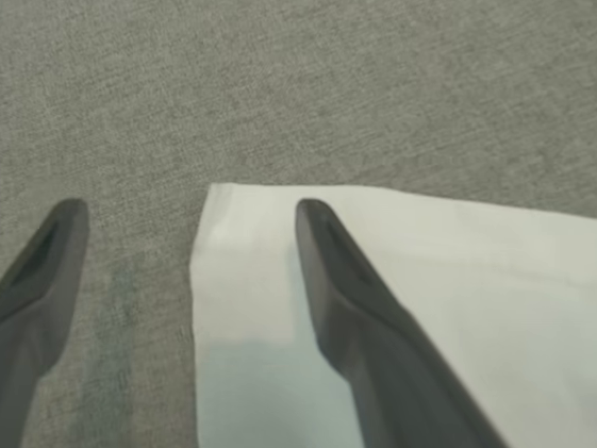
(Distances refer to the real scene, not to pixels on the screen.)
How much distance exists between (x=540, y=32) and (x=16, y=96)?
0.529ft

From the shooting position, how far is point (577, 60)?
16.2 cm

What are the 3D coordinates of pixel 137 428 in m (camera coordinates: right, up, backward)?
(-0.039, -0.051, -0.126)

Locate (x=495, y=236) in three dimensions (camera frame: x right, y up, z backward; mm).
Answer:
(48, -3, -145)

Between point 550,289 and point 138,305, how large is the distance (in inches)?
3.99

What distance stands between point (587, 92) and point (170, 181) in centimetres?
11.7

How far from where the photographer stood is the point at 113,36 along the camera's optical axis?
162mm

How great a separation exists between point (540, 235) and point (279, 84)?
79 millimetres

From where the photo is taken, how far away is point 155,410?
0.127 m

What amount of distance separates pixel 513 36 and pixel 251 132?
81 millimetres

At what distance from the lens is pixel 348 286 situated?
0.086 m

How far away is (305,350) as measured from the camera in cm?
13.4

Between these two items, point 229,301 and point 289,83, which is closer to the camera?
point 229,301

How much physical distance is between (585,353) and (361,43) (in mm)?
99

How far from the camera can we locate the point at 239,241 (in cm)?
14.0

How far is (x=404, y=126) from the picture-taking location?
153 mm

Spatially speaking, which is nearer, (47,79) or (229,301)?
(229,301)

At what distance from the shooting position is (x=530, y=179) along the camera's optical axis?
0.150 m

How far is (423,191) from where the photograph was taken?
148mm

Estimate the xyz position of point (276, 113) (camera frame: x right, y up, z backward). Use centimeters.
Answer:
(-0.6, 3.3, -15.4)

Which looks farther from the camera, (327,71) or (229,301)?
(327,71)
